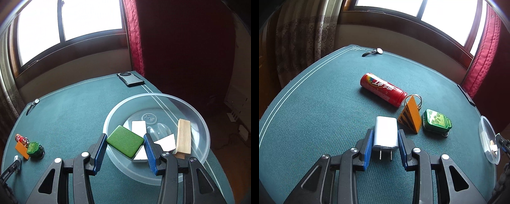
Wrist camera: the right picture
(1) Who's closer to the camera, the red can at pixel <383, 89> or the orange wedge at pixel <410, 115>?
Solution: the orange wedge
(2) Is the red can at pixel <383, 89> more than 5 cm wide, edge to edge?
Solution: no
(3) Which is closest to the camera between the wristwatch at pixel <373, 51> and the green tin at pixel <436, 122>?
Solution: the green tin
